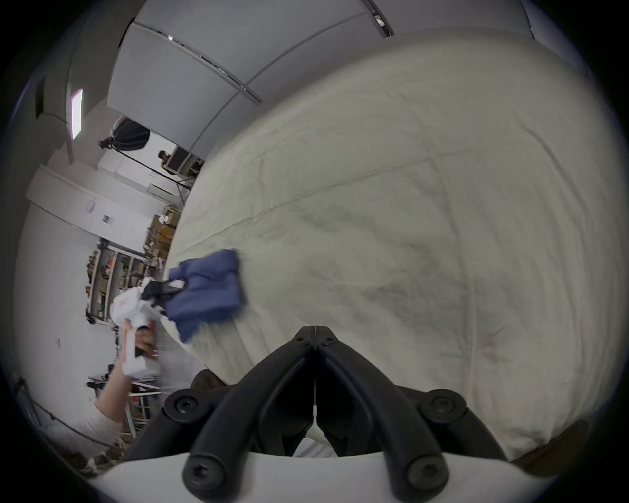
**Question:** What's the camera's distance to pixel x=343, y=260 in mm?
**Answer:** Close to 216 mm.

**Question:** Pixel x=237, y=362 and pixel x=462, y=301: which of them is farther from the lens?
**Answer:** Pixel x=237, y=362, I'd say.

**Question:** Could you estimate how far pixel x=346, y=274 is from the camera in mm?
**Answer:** About 207 mm from the camera.

